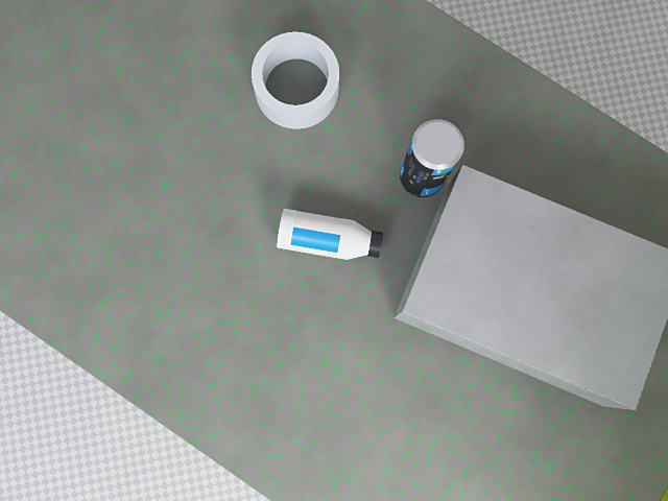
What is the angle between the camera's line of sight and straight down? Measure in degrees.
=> 9
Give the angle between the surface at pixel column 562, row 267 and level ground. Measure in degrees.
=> 0
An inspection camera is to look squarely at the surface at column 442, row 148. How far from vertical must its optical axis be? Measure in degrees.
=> 0
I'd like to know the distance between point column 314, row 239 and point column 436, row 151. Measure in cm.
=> 17.0
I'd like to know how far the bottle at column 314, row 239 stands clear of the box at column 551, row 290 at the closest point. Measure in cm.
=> 4.3
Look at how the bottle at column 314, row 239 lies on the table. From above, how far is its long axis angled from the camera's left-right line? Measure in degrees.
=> 10
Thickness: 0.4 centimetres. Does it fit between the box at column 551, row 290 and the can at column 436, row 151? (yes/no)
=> yes
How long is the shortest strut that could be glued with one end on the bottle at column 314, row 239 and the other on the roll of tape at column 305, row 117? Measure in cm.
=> 10.3
